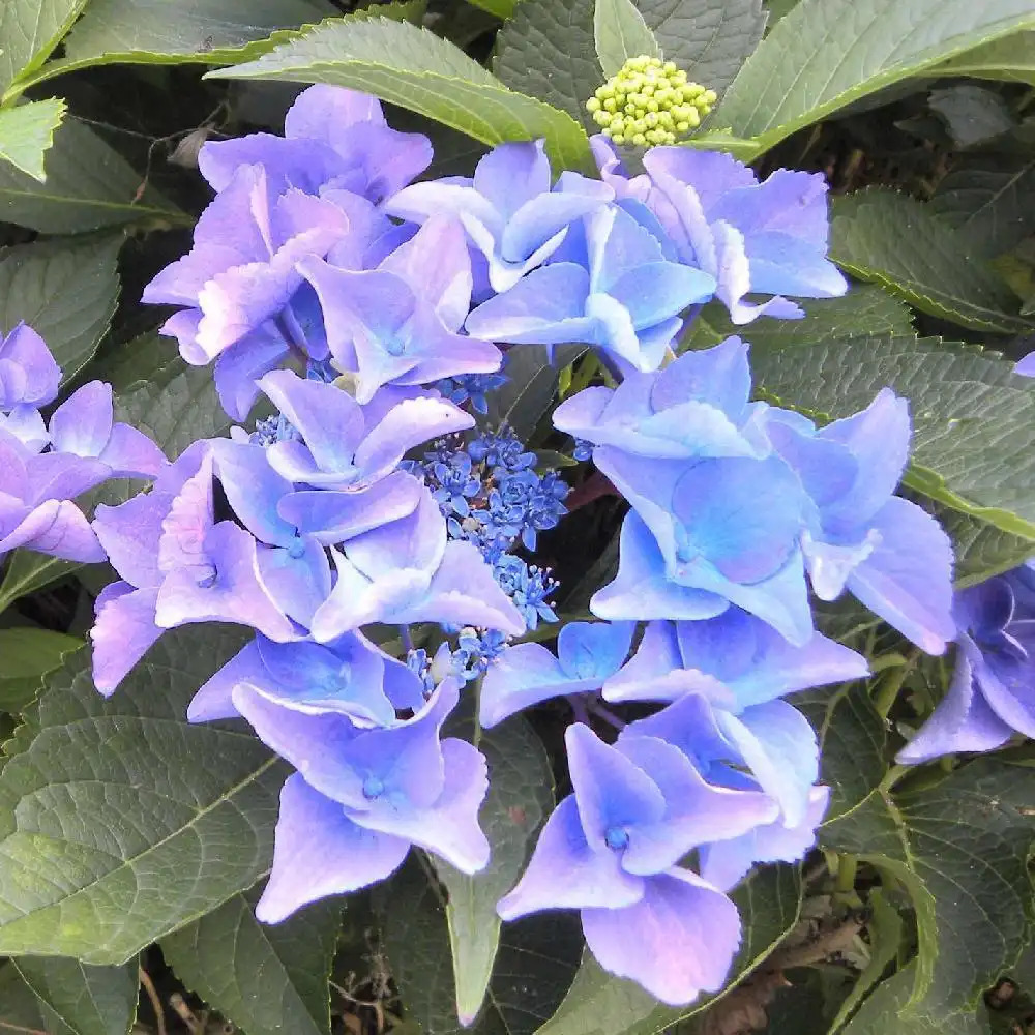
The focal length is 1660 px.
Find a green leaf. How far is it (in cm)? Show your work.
Position in the image: (419, 83)
Endpoints: (208, 74), (587, 139)
Size in the image = √((587 − 208)² + (139 − 74)²) = 385 px
Physical size ≈ 7.7 cm
Distance from the camera = focal length × physical size ÷ size in the image = 1660 × 7.7 ÷ 385 = 33.2 cm
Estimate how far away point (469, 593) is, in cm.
29.1
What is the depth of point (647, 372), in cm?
29.8
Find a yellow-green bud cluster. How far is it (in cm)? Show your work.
Position in the image: (649, 104)
Endpoints: (587, 108), (716, 98)
Size in the image = √((716 − 587)² + (108 − 98)²) = 129 px
Physical size ≈ 2.7 cm
Distance from the camera = focal length × physical size ÷ size in the image = 1660 × 2.7 ÷ 129 = 34.7 cm
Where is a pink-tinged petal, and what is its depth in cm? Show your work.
Position in the image: (686, 808)
Endpoints: (618, 748), (771, 821)
Size in the image = √((771 − 618)² + (821 − 748)²) = 170 px
Physical size ≈ 3.0 cm
Distance from the camera = focal length × physical size ÷ size in the image = 1660 × 3.0 ÷ 170 = 29.3 cm
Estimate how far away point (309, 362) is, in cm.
33.3
